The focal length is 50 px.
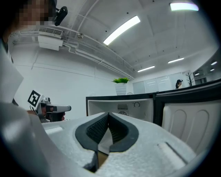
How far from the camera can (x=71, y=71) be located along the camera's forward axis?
1755 millimetres

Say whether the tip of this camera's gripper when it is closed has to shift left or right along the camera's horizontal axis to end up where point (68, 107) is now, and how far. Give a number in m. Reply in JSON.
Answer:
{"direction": "left", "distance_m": 0.171}

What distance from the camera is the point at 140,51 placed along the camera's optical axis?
2.58 metres

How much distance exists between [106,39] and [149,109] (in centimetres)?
183.3

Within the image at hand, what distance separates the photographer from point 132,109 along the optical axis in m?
0.39

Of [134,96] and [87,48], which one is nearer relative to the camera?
[134,96]

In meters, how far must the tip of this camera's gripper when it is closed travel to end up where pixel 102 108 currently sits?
0.39

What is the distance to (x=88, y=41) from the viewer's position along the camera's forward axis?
1743 millimetres

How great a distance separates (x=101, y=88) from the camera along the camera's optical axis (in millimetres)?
2546

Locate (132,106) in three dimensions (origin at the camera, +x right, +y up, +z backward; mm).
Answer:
(181, -151, -390)

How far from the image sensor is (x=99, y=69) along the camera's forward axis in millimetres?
2701

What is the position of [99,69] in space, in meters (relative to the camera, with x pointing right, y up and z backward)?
(-0.612, 0.985, -2.668)

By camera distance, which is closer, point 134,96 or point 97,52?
point 134,96

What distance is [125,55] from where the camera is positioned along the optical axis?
3004mm

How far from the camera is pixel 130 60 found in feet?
11.37

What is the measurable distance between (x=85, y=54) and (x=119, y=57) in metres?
2.27

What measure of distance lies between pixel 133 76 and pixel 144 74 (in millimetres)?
1007

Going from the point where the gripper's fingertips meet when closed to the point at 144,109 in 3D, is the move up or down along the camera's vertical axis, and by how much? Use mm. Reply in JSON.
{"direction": "down", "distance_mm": 108}

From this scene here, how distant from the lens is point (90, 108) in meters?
0.34

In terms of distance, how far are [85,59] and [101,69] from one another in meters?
0.96

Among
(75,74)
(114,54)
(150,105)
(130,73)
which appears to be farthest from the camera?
(130,73)

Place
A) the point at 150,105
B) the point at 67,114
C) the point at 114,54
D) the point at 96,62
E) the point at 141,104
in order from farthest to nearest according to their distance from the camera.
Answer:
the point at 114,54, the point at 96,62, the point at 67,114, the point at 141,104, the point at 150,105

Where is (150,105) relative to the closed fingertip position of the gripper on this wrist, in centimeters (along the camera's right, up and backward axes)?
(17.7, -2.0, -7.7)

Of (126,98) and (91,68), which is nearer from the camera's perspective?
(126,98)

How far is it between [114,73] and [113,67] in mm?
872

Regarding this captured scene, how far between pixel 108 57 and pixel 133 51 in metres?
1.59

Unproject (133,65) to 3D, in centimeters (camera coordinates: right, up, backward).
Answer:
(189.1, 182.0, -380.9)
